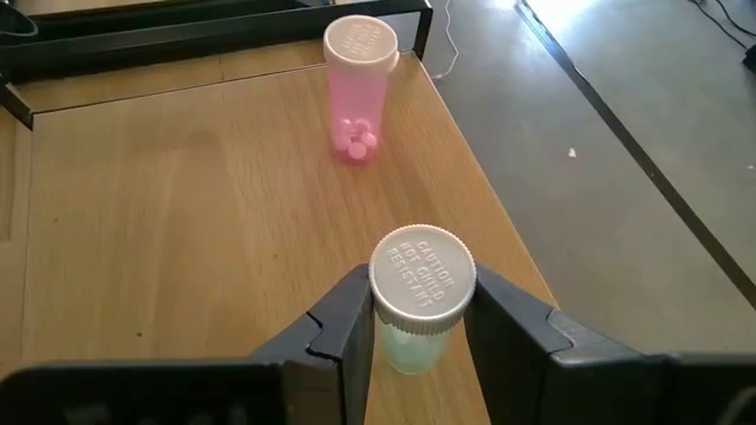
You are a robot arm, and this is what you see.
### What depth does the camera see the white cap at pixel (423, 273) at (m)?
It's roughly 0.091 m from the lens.

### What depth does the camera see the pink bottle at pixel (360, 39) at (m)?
It's roughly 0.133 m from the lens.

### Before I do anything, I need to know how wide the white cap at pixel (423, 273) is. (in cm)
Somewhere near 2.5 cm.

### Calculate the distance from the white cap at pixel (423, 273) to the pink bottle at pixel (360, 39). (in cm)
8.8 cm or so.

